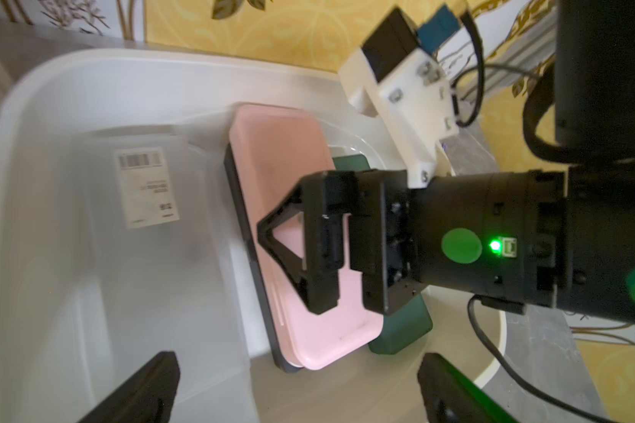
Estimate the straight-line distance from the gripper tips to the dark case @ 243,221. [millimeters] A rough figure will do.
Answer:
Approx. 146 mm
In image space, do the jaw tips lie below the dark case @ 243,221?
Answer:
Yes
